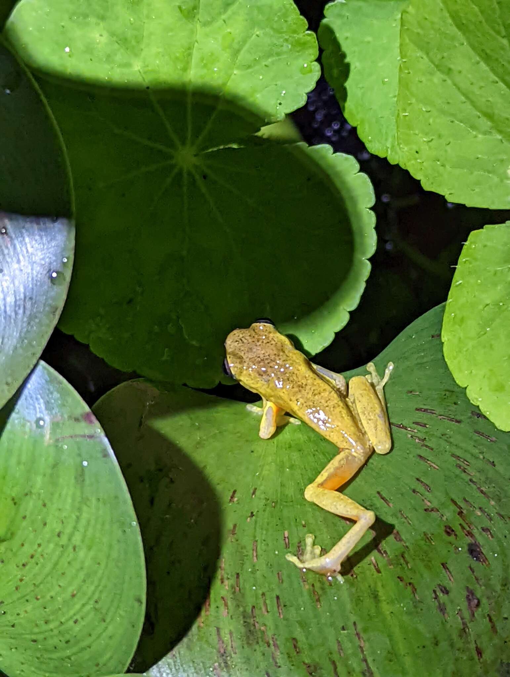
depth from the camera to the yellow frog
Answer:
0.127 m
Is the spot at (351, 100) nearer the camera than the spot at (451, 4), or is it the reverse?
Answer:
the spot at (451, 4)
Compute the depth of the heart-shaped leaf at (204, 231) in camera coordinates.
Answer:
0.127 m
